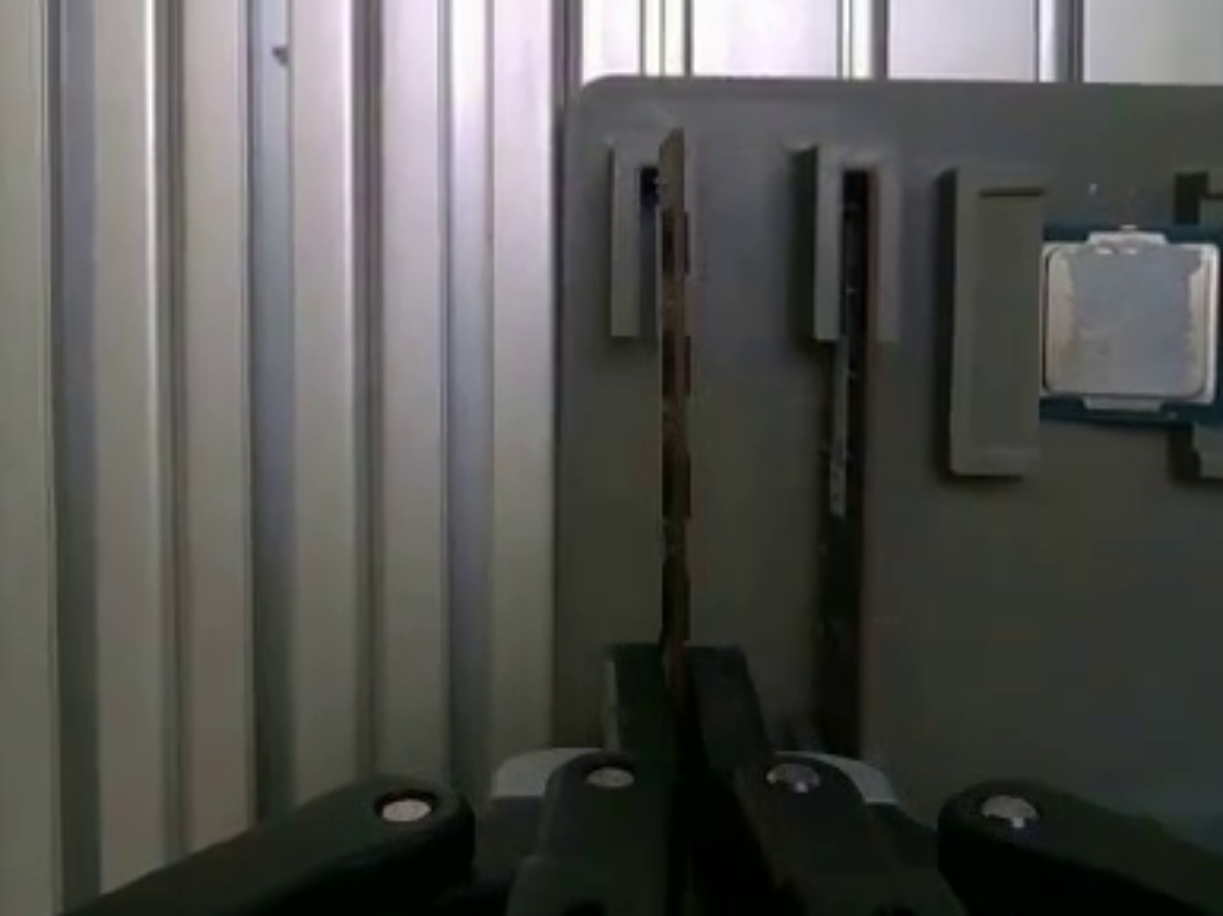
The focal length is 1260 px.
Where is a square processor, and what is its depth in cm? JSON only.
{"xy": [1135, 299], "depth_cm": 23.3}
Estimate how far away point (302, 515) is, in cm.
25.0
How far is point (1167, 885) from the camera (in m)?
0.092
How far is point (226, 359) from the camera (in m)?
0.249
